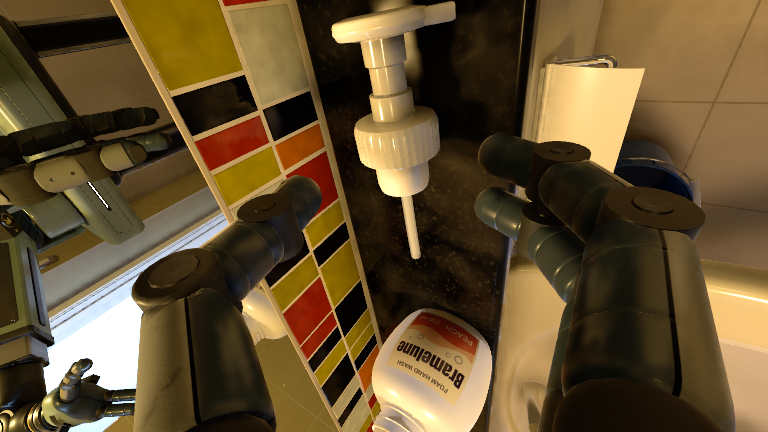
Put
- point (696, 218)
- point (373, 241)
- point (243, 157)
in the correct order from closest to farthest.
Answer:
point (696, 218) → point (243, 157) → point (373, 241)

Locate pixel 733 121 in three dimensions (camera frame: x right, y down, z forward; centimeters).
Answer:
(93.3, -25.2, 83.0)

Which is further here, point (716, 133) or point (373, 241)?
point (716, 133)

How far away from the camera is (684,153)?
922 millimetres

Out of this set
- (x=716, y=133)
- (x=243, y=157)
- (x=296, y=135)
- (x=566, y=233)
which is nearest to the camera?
(x=566, y=233)

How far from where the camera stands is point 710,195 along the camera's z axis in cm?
94.2

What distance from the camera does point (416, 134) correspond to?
0.536ft

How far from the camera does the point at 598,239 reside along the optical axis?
2.57 inches

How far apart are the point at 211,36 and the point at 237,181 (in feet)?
0.267

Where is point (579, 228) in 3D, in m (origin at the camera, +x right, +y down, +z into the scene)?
(0.050, 0.003, 0.079)

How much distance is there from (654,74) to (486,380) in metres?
1.044

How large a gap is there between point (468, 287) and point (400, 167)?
0.141 meters

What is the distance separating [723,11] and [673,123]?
272 millimetres

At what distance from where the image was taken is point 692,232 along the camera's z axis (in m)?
0.061

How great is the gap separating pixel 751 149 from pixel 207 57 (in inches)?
50.52

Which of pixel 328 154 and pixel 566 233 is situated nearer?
pixel 566 233

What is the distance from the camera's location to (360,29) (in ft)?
0.447

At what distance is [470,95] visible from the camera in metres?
0.174

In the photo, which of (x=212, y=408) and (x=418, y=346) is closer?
(x=212, y=408)

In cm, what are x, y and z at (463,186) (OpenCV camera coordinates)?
(5.4, -2.0, 21.0)

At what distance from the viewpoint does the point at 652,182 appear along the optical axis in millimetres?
1002

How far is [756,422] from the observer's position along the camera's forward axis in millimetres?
444
